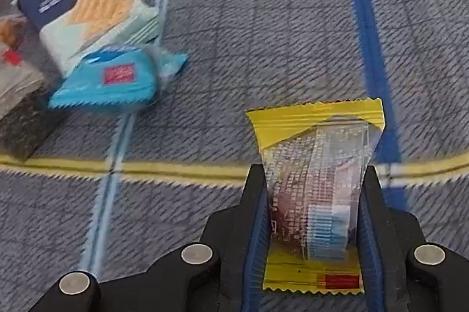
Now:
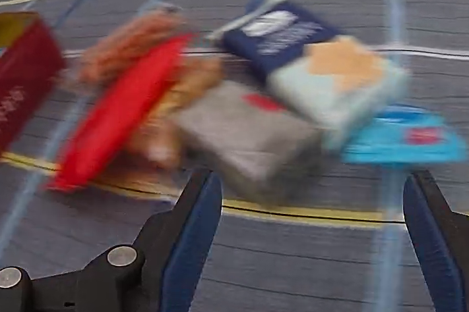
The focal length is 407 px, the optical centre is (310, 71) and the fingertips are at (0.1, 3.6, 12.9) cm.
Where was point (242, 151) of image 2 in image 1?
out of view
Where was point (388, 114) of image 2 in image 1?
[96, 54]
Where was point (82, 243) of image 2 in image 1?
out of view
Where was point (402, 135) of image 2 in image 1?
[99, 75]
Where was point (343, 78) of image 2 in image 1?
[95, 24]
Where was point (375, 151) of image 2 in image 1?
[72, 94]
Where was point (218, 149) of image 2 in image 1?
out of view
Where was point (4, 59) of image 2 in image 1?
out of view
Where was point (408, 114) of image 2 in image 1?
[113, 53]
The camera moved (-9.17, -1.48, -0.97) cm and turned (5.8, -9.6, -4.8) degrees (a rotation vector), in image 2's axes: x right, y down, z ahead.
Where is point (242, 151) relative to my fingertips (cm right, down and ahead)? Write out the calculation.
Same point in image 1: out of view, so can't triangulate
Estimated depth ≈ 16.7 cm
Right of the camera = (x − centre x) × depth ÷ focal length = (242 − 310) × 16.7 ÷ 407 = -2.8 cm
Down from the camera = (y − centre y) × depth ÷ focal length = (151 − 71) × 16.7 ÷ 407 = 3.3 cm
Offset = (right, down, depth) − fingertips = (-2.8, 3.3, 16.7) − (0.1, 3.6, 12.9) = (-2.9, -0.3, 3.8) cm
Between the fingers? no
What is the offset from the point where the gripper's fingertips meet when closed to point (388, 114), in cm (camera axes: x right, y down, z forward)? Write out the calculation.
Same point in image 1: (96, 54)
Lens distortion: too large to triangulate
Estimated depth ≈ 16.5 cm
Right of the camera = (x − centre x) × depth ÷ focal length = (388 − 310) × 16.5 ÷ 407 = 3.2 cm
Down from the camera = (y − centre y) × depth ÷ focal length = (114 − 71) × 16.5 ÷ 407 = 1.7 cm
Offset = (right, down, depth) − fingertips = (3.2, 1.7, 16.5) − (0.1, 3.6, 12.9) = (3.1, -1.9, 3.6) cm
Between the fingers? no
